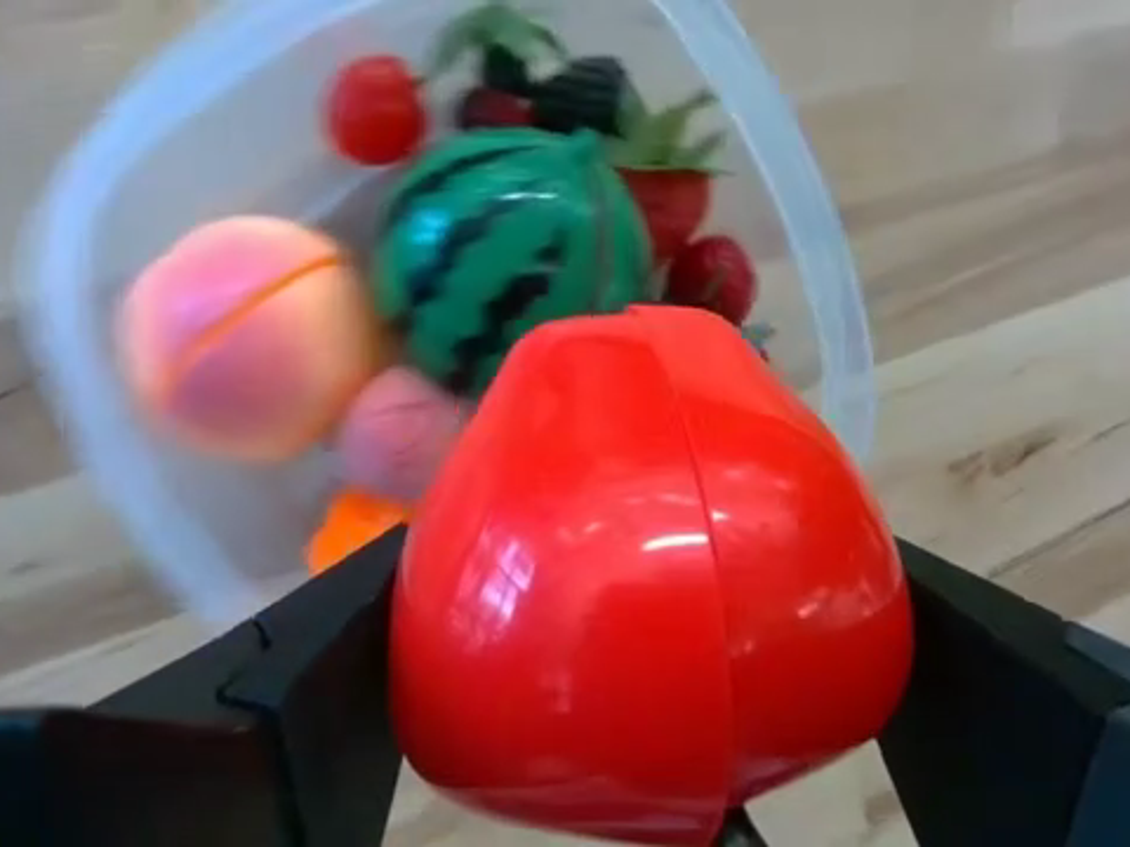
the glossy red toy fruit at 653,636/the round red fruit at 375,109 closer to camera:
The glossy red toy fruit
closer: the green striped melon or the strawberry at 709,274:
The green striped melon
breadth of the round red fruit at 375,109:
0.9 in
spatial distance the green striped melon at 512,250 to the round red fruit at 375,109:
2.3 in
